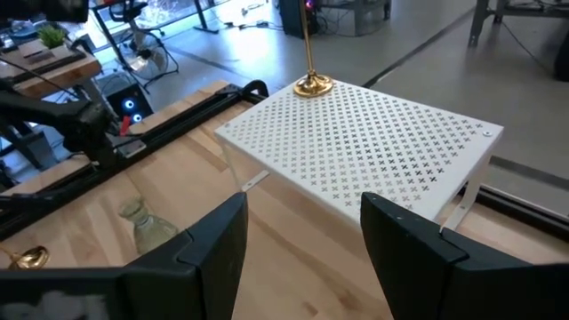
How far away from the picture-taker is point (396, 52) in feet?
9.08

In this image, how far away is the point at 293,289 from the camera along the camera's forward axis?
0.38 metres

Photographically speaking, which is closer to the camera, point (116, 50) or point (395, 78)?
point (395, 78)

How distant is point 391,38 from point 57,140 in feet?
10.75

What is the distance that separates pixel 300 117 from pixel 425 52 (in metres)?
2.75

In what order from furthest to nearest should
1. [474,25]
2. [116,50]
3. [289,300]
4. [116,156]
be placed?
[116,50] → [474,25] → [116,156] → [289,300]

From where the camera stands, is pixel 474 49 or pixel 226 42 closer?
pixel 474 49

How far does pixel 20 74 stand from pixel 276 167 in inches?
62.73

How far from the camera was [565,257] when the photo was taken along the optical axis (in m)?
0.35

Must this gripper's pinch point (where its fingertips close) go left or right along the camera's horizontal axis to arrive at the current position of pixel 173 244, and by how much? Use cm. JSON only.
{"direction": "left", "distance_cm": 3.6}

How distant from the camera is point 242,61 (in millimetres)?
3244

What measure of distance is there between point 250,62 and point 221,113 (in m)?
2.59

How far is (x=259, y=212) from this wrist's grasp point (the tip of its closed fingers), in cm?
38.8

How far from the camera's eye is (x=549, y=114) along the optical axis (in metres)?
1.76

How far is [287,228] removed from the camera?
1.485 feet

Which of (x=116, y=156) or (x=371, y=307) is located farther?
(x=116, y=156)

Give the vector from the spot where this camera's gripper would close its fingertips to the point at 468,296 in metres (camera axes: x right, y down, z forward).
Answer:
(0.024, 0.008, -0.056)

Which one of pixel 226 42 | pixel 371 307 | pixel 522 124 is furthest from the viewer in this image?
pixel 226 42

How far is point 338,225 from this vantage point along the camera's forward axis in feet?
1.45

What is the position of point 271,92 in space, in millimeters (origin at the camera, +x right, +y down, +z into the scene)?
(-102, -581, 2585)

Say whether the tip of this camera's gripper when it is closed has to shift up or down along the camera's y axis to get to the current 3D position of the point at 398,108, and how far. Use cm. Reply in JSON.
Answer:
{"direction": "up", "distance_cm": 8.7}

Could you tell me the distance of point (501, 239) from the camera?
14.81 inches

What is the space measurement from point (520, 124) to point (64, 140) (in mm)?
2217

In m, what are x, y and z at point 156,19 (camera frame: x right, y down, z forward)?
(-1.889, -2.051, 4.258)

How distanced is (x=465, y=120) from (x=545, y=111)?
2.02 meters

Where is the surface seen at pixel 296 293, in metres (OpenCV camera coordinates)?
(0.017, 0.177, 0.373)

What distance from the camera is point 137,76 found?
122.96 inches
